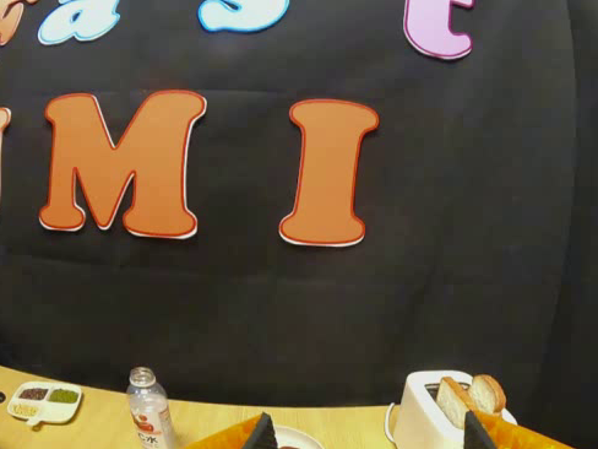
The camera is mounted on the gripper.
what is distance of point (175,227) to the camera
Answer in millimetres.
732

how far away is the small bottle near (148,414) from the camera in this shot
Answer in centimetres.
48.7

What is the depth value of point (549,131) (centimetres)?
74.1

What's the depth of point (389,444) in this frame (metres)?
0.571

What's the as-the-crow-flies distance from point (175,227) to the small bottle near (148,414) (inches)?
15.2

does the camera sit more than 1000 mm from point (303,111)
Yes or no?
No.

